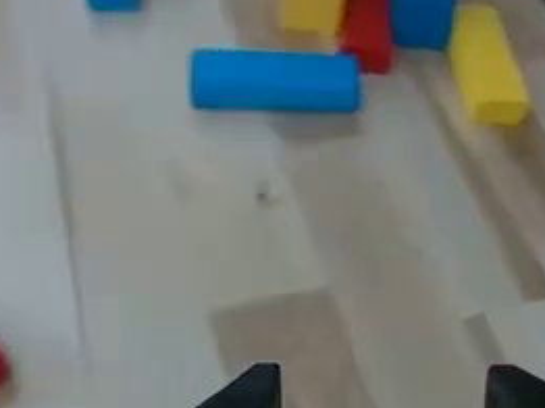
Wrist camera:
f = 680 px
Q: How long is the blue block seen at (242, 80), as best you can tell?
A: 7.3 cm
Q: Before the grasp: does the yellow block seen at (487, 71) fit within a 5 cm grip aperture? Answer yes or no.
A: yes
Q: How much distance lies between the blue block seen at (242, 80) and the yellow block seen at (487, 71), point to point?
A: 11.5 cm
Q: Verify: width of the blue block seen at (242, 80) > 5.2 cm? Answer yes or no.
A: no
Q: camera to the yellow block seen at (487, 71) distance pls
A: 31.6 cm
